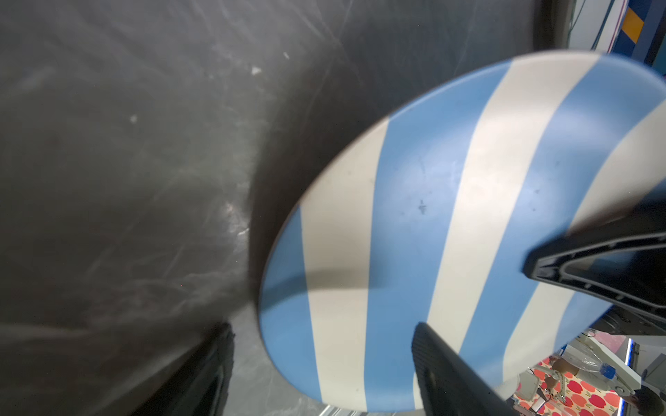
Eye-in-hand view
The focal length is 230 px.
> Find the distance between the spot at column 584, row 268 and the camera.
12.2cm
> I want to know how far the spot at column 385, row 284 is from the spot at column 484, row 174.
6.0cm
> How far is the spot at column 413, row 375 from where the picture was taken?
14.5cm
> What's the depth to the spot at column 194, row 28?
6.2cm
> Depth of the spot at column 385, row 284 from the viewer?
10.6cm
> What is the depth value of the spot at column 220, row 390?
8.2cm
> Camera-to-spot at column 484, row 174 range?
9.4cm
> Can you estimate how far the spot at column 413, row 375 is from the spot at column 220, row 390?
11.8cm
